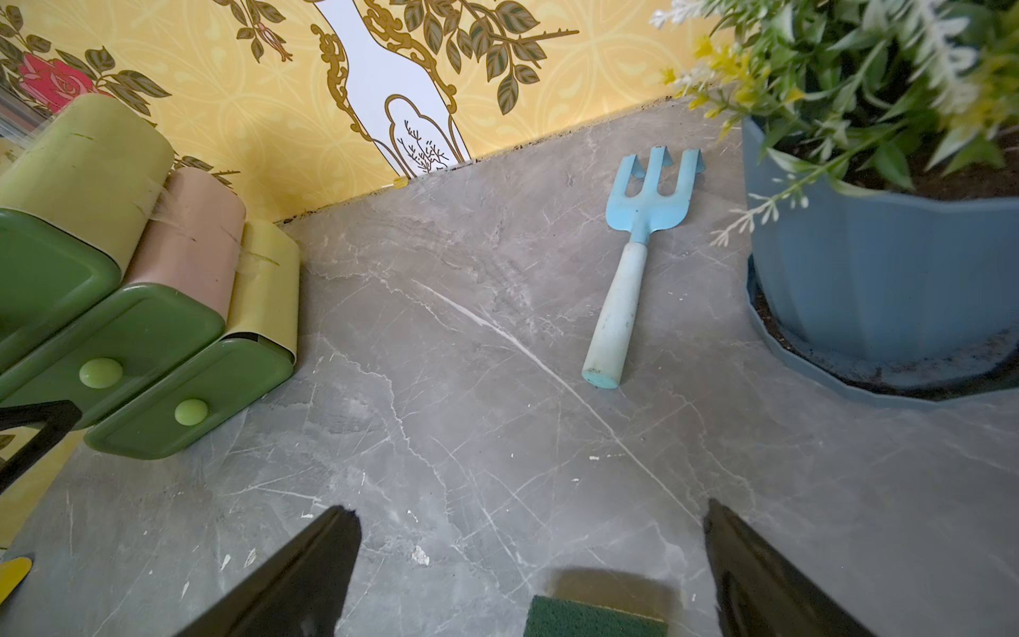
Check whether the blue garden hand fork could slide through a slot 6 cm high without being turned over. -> yes
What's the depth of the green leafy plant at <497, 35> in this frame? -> 38.9 cm
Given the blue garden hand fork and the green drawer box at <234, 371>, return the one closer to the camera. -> the blue garden hand fork
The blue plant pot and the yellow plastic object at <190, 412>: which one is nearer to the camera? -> the blue plant pot
